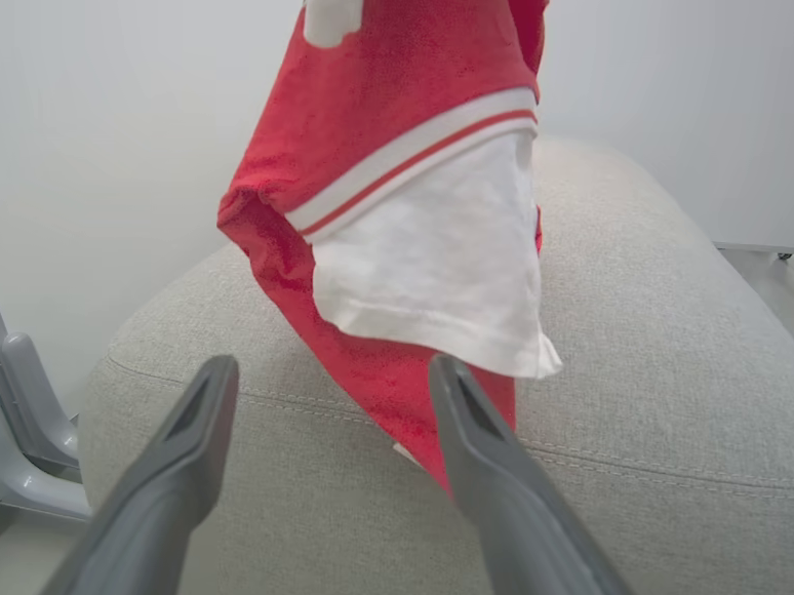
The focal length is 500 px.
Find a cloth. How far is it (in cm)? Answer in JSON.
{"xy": [404, 101], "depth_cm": 19.5}
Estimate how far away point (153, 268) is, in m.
0.85
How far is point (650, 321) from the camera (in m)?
0.34
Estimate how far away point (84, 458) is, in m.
0.40
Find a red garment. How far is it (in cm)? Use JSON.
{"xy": [445, 46], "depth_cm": 18.7}
